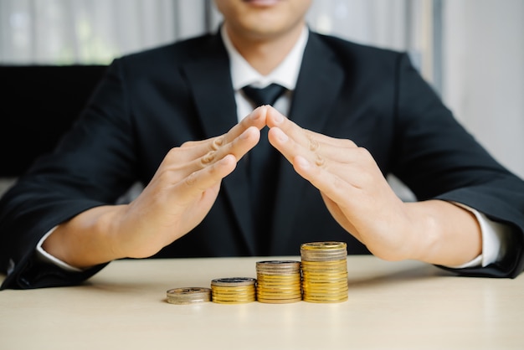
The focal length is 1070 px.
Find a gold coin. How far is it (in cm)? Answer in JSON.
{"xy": [188, 295], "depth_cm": 69.7}
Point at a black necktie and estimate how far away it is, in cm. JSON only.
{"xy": [263, 167], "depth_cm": 98.6}
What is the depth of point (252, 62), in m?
1.035
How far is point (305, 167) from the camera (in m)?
0.690
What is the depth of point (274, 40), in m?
1.025
